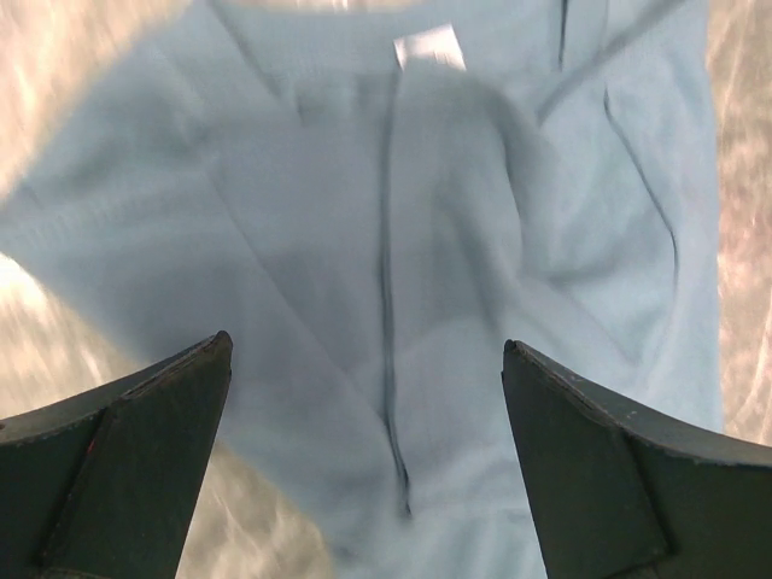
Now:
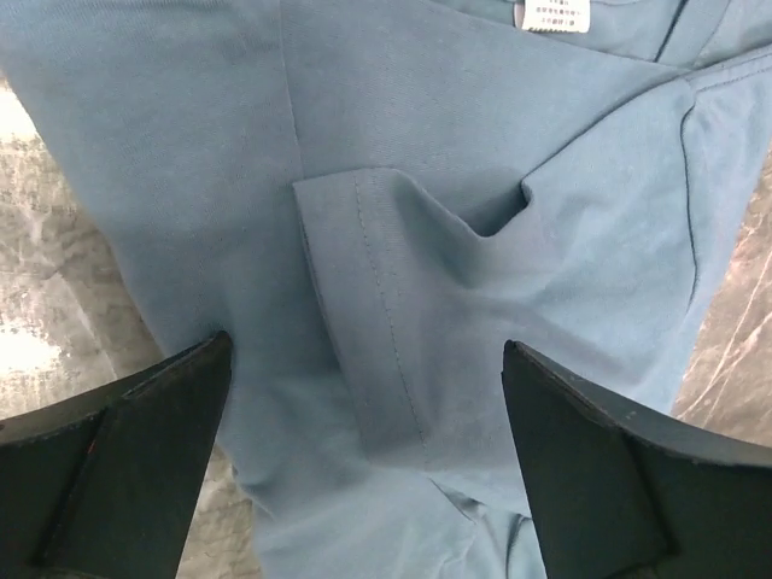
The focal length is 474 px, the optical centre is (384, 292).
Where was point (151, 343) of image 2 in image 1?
hidden
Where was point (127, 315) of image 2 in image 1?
hidden
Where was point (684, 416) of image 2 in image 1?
[733, 425]
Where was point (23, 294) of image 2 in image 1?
hidden
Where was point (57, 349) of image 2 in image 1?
hidden
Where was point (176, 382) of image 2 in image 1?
on the gripper
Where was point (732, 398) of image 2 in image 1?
out of view
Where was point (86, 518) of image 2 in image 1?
on the gripper
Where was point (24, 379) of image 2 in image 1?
hidden
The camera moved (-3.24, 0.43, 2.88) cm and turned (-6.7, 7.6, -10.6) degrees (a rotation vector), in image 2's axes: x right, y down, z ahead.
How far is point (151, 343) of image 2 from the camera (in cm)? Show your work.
In image 1: hidden, so can't triangulate
Depth ≈ 14.6 cm
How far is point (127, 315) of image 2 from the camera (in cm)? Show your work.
In image 1: hidden, so can't triangulate
Depth ≈ 14.0 cm
